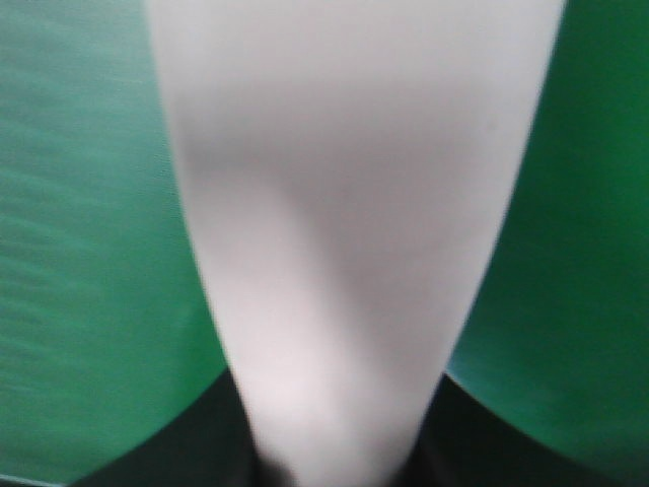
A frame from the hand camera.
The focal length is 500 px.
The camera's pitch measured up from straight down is 20°.
